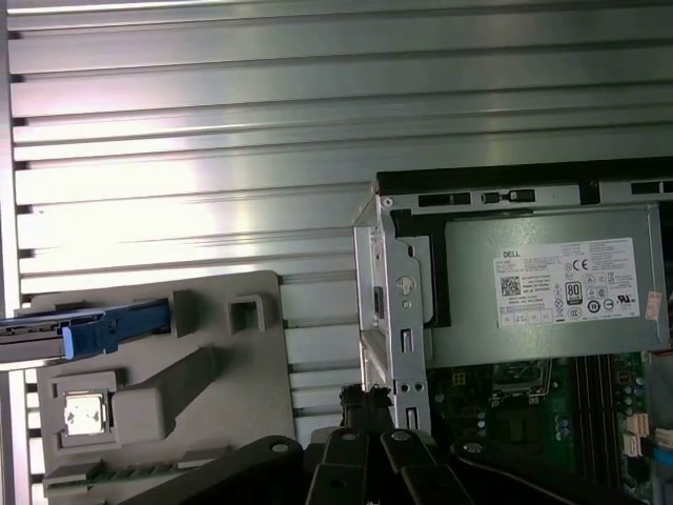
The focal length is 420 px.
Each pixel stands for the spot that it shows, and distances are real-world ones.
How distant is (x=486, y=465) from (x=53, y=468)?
1.308ft

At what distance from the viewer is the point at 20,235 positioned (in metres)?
0.37

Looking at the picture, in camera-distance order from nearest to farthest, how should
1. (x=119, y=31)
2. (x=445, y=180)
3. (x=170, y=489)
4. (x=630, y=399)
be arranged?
(x=170, y=489) < (x=445, y=180) < (x=630, y=399) < (x=119, y=31)

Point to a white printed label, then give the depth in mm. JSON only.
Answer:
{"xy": [568, 285], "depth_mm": 220}

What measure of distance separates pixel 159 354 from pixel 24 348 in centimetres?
15.1

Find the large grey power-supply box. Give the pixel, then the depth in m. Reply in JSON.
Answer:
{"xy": [473, 337], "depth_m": 0.218}

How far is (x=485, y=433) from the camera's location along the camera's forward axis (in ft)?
1.16

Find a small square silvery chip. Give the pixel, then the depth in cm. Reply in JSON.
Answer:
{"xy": [83, 413], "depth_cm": 34.4}

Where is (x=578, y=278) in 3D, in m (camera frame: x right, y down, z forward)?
(0.129, 0.011, 0.220)

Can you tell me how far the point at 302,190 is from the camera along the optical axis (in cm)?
37.5

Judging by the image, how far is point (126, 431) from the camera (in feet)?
0.73

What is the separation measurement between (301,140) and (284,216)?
0.231 feet

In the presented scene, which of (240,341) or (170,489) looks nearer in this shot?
(170,489)

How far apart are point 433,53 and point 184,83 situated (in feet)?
0.75

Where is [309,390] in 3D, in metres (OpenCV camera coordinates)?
(-0.024, 0.119, 0.371)

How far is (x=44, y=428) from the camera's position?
0.35m

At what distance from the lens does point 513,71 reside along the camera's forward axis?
15.05 inches

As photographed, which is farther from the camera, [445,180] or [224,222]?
[224,222]

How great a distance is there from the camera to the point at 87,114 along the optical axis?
372 millimetres

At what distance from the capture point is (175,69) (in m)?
0.38
